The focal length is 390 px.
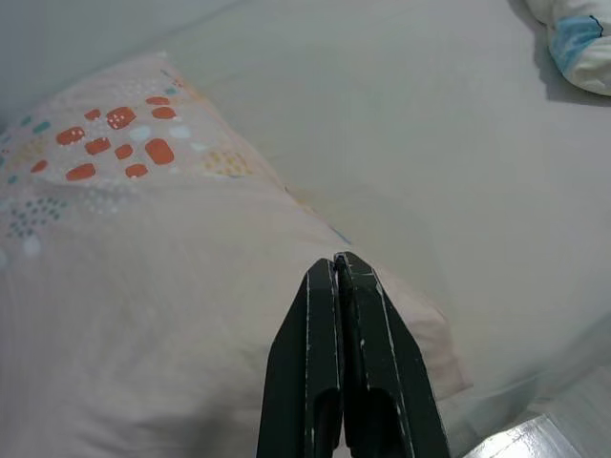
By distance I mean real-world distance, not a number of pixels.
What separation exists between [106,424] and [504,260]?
0.373 meters

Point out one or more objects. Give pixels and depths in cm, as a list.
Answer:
- pillow [143,249]: 32.9 cm

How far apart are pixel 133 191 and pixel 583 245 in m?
0.446

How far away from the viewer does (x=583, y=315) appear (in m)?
0.364

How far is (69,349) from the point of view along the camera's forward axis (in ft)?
0.950

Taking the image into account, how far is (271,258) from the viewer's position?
0.310 meters

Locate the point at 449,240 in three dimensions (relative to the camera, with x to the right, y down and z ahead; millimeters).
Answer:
(147, 8, 424)

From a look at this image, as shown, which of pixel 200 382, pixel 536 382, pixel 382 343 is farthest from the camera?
pixel 536 382

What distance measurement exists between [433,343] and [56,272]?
1.041 feet

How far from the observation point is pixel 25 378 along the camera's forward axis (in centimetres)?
28.8

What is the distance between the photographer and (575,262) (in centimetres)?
38.6

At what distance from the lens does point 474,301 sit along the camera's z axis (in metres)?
0.386

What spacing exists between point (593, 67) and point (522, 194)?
0.177 metres

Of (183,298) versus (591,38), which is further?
(591,38)

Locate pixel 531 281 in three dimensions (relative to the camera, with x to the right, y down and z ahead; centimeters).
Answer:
(21.3, 4.7, 38.5)

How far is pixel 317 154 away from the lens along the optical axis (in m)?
0.525

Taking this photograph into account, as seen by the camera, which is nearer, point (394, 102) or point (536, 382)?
point (536, 382)

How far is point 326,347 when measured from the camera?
74mm
